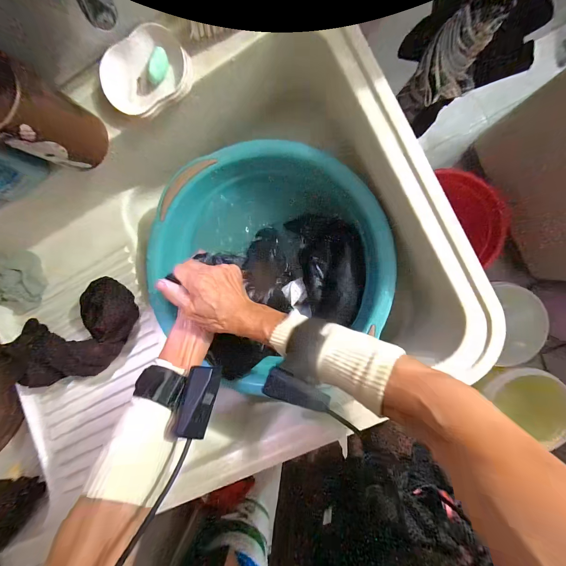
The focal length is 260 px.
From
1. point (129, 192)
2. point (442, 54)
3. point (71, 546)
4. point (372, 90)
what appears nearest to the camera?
point (71, 546)

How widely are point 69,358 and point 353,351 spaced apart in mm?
499

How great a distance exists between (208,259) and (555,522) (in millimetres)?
352

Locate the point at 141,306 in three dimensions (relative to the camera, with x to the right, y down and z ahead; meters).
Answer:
(-0.247, 0.042, 0.455)

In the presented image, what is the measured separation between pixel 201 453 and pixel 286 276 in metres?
0.309

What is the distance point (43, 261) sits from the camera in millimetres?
500

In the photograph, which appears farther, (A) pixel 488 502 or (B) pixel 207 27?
(B) pixel 207 27

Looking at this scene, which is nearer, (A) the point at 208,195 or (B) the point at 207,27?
(B) the point at 207,27

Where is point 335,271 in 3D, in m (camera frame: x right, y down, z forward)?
(0.086, -0.018, 0.424)

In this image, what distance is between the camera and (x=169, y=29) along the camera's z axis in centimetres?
31.3

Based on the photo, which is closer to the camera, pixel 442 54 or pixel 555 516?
pixel 555 516

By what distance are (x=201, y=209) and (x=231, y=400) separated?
1.155 feet

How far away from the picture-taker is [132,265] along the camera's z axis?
47.0 centimetres

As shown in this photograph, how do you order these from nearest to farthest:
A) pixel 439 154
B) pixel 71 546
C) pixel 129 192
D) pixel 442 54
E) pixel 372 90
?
pixel 71 546 → pixel 372 90 → pixel 442 54 → pixel 129 192 → pixel 439 154

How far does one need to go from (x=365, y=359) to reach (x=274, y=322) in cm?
11.1

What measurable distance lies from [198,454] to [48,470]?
0.917 feet

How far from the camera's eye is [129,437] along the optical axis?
10.16 inches

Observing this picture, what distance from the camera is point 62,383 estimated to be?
18.24 inches

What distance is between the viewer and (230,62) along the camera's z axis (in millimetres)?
340

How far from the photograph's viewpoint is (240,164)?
435 millimetres

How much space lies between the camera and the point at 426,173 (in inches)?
12.19

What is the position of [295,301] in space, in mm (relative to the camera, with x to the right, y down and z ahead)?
(22, 33, 455)

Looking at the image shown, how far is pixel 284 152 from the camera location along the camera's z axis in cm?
41.2
